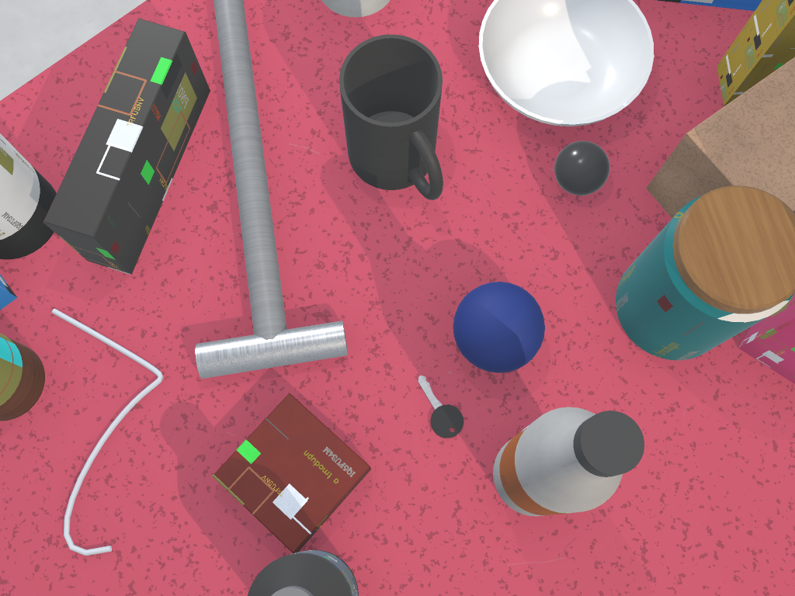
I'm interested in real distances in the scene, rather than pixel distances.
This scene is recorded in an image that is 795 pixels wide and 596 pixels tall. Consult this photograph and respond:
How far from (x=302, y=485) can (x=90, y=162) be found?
27.2 cm

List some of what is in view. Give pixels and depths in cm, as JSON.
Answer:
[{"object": "mug", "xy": [393, 95], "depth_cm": 66.4}, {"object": "box", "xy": [292, 473], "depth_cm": 58.6}]

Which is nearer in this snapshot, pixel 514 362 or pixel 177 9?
pixel 514 362

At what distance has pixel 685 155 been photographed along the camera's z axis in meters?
0.598

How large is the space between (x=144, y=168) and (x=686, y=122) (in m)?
0.437

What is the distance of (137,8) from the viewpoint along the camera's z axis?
2.359ft

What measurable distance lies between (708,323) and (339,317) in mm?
269

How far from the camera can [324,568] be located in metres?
0.497

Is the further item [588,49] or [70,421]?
[588,49]

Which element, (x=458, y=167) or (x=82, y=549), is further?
(x=458, y=167)

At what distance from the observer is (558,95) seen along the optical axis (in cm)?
69.3

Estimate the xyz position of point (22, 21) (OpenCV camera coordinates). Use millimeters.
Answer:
(-745, -549, 1649)

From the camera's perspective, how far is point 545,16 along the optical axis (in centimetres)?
70.6

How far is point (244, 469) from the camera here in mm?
586

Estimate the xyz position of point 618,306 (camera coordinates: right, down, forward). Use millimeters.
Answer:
(169, 6, 635)

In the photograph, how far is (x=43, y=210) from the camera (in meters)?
0.637

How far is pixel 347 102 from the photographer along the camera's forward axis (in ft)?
1.879

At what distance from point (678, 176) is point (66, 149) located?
1.598 feet
